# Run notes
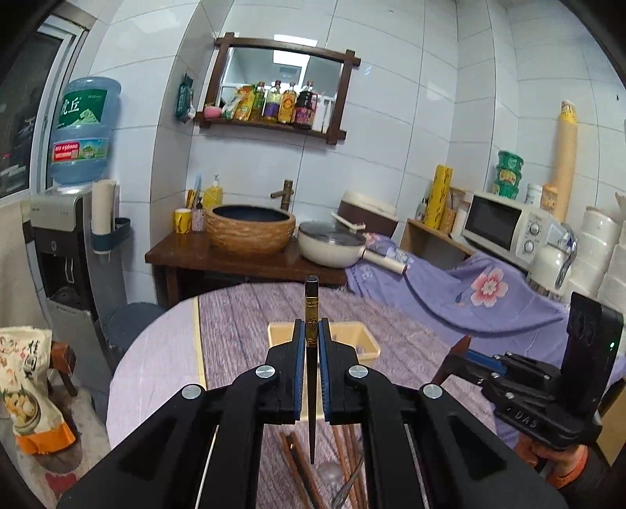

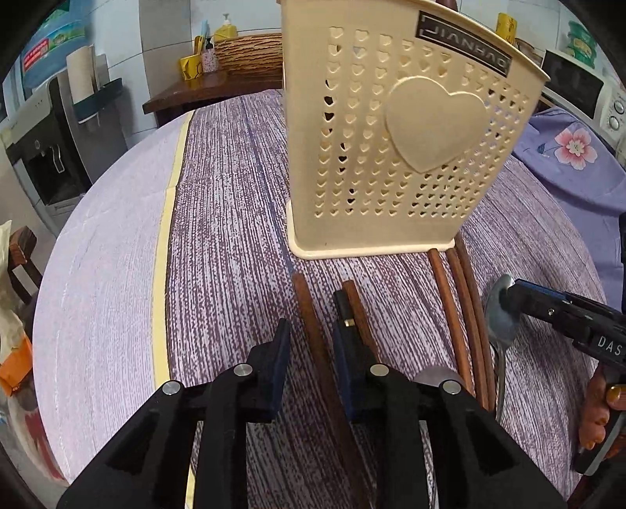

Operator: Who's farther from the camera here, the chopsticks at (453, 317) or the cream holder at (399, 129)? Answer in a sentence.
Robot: Between the chopsticks at (453, 317) and the cream holder at (399, 129), the object deeper in the scene is the chopsticks.
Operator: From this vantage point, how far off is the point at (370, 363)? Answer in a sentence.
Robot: From the viewpoint of this photo, the point at (370, 363) is 8.2 centimetres away.
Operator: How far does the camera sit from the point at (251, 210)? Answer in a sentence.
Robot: The camera sees the point at (251, 210) at a depth of 18.4 centimetres.
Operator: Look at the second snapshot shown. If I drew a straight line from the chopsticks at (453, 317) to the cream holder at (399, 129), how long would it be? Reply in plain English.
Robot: Straight-line distance, the chopsticks at (453, 317) to the cream holder at (399, 129): 11.7 centimetres.
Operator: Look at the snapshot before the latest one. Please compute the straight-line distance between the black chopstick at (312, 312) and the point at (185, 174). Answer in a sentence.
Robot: The point at (185, 174) lies at a distance from the black chopstick at (312, 312) of about 123.2 centimetres.
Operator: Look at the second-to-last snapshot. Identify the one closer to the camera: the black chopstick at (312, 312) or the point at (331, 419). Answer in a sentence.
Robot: From the camera's viewpoint, the closer of the black chopstick at (312, 312) and the point at (331, 419) is the point at (331, 419).
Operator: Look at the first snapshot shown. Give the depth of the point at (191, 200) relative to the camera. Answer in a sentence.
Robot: The distance from the camera to the point at (191, 200) comes out to 107.2 centimetres.
